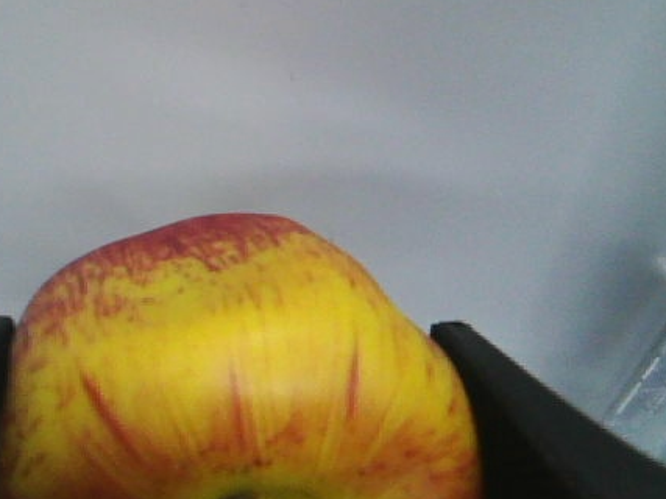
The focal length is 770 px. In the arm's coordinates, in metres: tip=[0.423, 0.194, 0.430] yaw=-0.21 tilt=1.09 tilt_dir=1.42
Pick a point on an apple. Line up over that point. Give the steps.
Apple: at (237, 412)
Spot straight below the gripper: (232, 376)
Error right in the image ≈ 0.003 m
Error up in the image ≈ -0.021 m
Image right, in the arm's axes = (cos(yaw), sin(yaw)) = (cos(-0.21), sin(-0.21)) = (0.978, -0.208)
Image up, in the arm's axes = (-sin(yaw), cos(yaw)) = (0.208, 0.978)
Move = error right · image right + error up · image up = 0.003 · (0.978, -0.208) + (-0.021) · (0.208, 0.978) = (-0.001, -0.021) m
New position = tip + move = (0.423, 0.194) + (-0.001, -0.021) = (0.422, 0.173) m
Distance to move = √((-0.001)² + (-0.021)²) = 0.021 m
Lined up already (within 0.02 m)? 0.021 ≥ 0.02, so no
